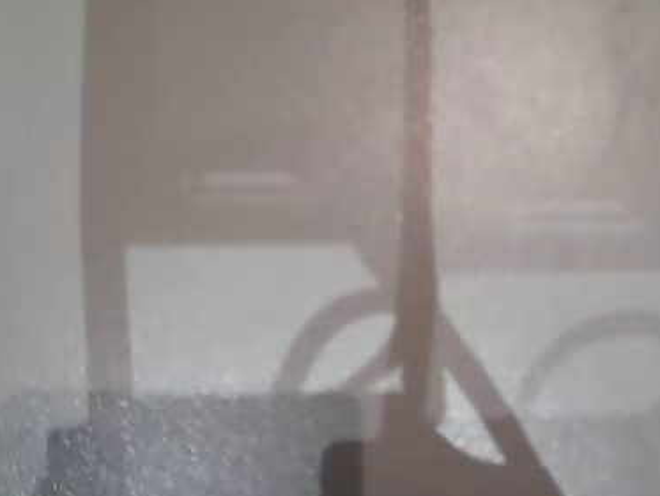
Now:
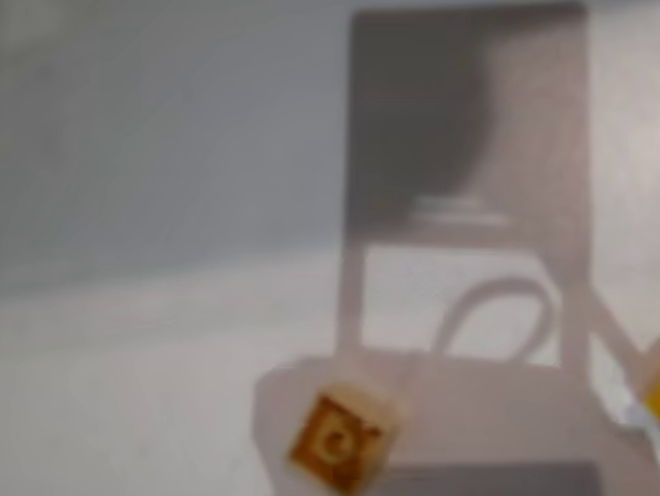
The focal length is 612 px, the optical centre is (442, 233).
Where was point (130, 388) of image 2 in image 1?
out of view
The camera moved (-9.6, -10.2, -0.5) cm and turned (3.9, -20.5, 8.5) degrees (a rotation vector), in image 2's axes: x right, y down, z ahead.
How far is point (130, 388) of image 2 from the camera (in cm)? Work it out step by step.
Match in image 1: out of view, so can't triangulate
Depth ≈ 17.4 cm
